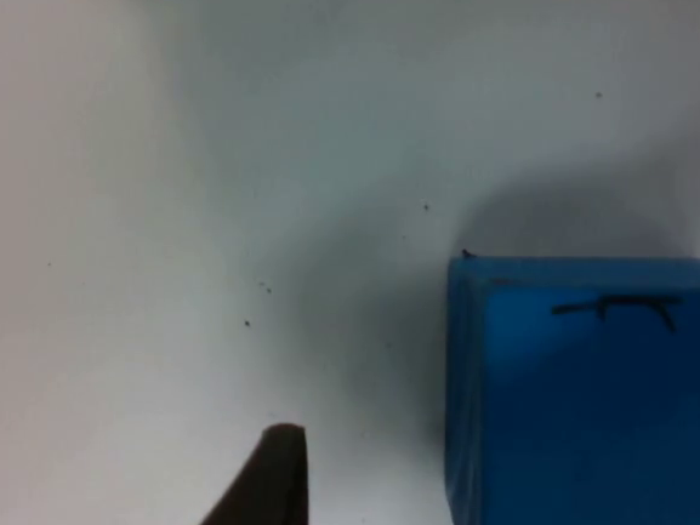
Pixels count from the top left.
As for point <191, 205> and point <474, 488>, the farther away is point <191, 205>.
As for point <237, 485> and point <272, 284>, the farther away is point <272, 284>.
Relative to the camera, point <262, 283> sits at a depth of 150 millimetres.
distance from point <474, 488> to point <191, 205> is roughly 79 millimetres
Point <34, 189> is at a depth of 150 millimetres.
